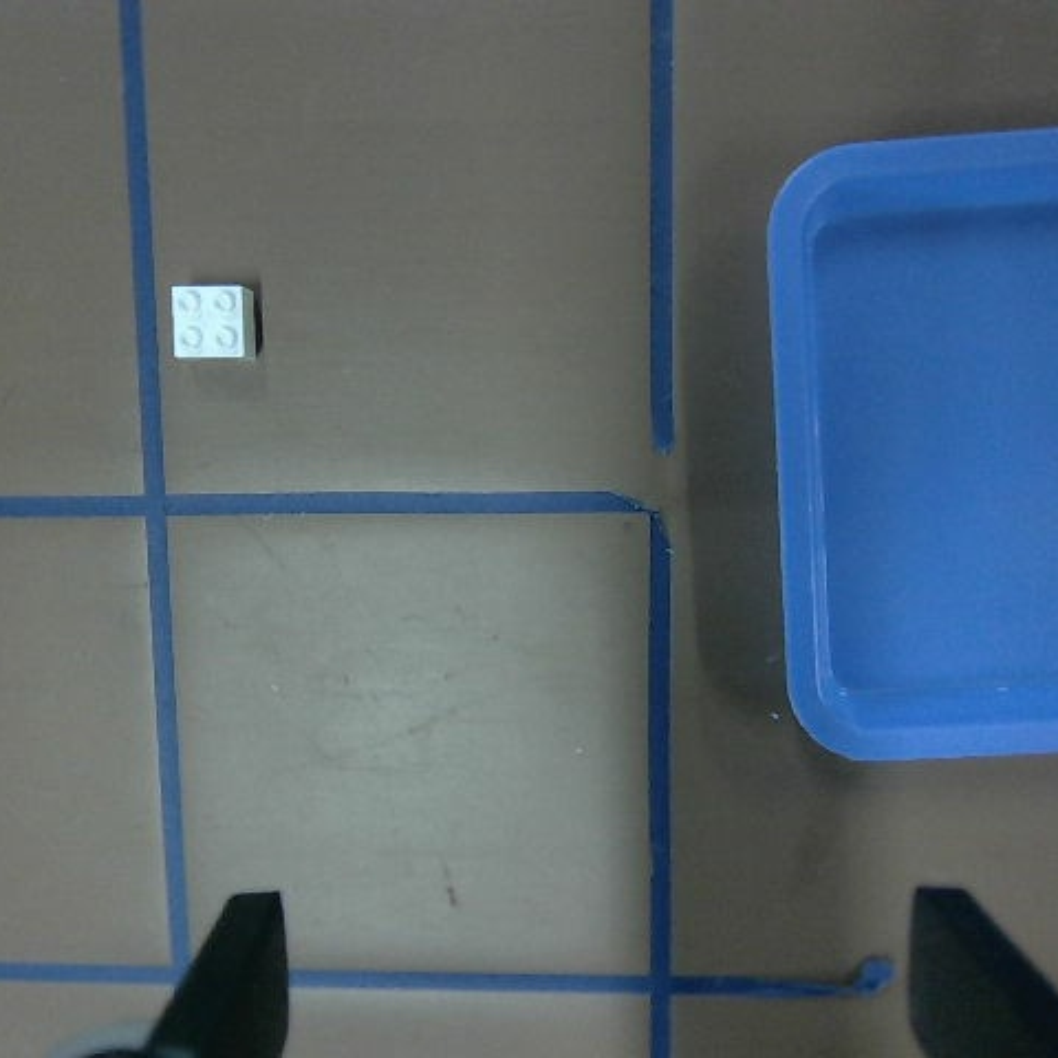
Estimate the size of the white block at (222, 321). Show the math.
Real size ≈ 3.6 cm
Edge pixels: (173, 321), (252, 321)
Size in pixels = 252 - 173 = 79 px
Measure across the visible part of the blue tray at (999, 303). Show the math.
Real size ≈ 26.2 cm
Edge pixels: (993, 135), (1020, 752)
Size in pixels = sqrt((1020 - 993)^2 + (752 - 135)^2) = 618 px
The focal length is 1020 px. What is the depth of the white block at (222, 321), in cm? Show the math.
Distance from the camera = focal length * real size / size in pixels = 1020 * 3.6 / 79 = 46.5 cm
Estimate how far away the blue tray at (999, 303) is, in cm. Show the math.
Distance from the camera = focal length * real size / size in pixels = 1020 * 26.2 / 618 = 43.2 cm
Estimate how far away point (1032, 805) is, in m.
0.48
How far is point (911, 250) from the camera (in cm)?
45.5
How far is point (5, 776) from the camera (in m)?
0.51
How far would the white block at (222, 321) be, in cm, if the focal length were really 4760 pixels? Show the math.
Distance from the camera = focal length * real size / size in pixels = 4760 * 3.6 / 79 = 216.9 cm
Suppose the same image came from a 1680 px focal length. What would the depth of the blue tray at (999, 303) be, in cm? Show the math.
Distance from the camera = focal length * real size / size in pixels = 1680 * 26.2 / 618 = 71.2 cm
